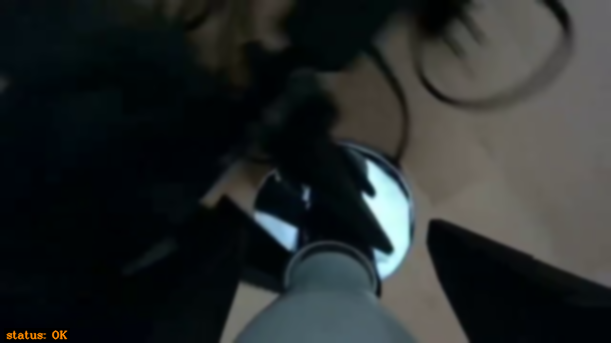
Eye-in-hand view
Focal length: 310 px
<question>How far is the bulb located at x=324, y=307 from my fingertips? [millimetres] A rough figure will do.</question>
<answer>around 39 millimeters</answer>
